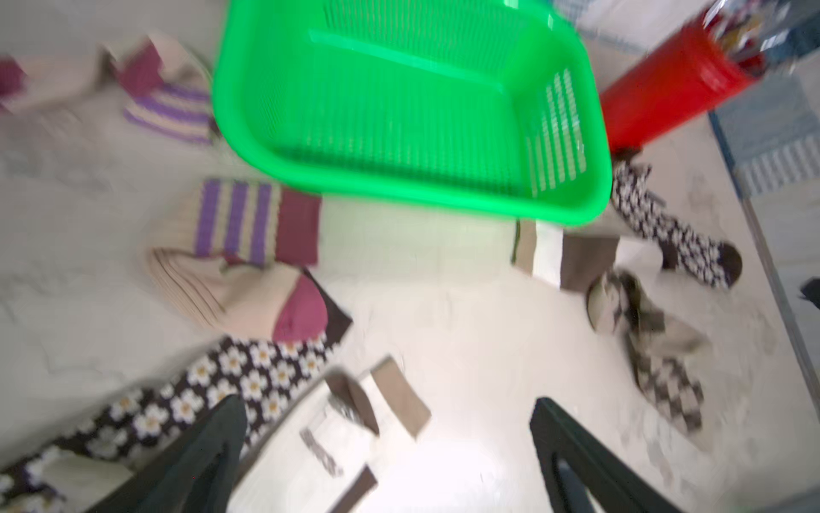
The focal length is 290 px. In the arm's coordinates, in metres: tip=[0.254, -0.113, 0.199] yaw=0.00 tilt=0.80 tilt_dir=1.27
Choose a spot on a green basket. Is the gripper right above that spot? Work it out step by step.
Green basket: at (434, 102)
Going straight down, the gripper lands at: (338, 366)
Offset right in the picture ≈ 0.105 m
Offset up in the picture ≈ 0.297 m
Picture right, in the arm's axes = (cos(yaw), sin(yaw)) = (cos(0.00), sin(0.00)) = (1.000, 0.000)
Picture up, in the arm's axes = (-sin(yaw), cos(yaw)) = (0.000, 1.000)
Move = offset right × picture right + offset up × picture up = 0.105 × (1.000, 0.000) + 0.297 × (0.000, 1.000) = (0.105, 0.297) m
Target = tip + move = (0.254, -0.113) + (0.105, 0.297) = (0.359, 0.184) m
Distance to move = √(0.105² + 0.297²) = 0.315 m
Lined up (within 0.02 m)? 0.315 ≥ 0.02, so no
